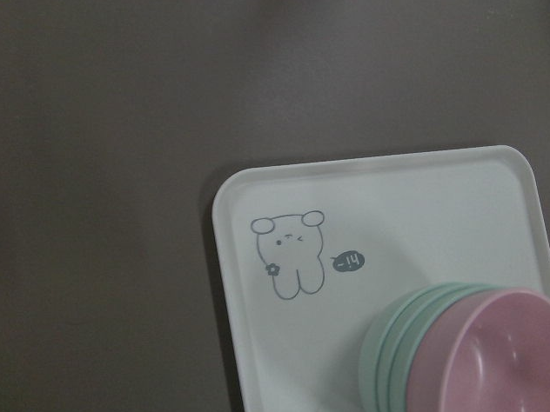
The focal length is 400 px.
[request] For my depth test, please say which of the surface at (10,82) and the surface at (453,270) is the farther object. Reply in plain English.
[reply] The surface at (453,270), by depth.
[request] For my depth test, please say which of the surface at (392,147) and the surface at (183,341) is the farther object. Reply in plain English.
[reply] The surface at (392,147), by depth.
[request] how far away is the surface at (510,335) from the surface at (392,147)
Give it in mm. Reply in plain English.
[reply] approx 168mm
[request] Checking: how far is the surface at (138,331) from my camera right now, in mm? Reply in plain English.
[reply] 265mm from the camera.
[request] camera to the surface at (510,335) distance pls
Give it in mm. Reply in plain English.
[reply] 278mm, roughly.
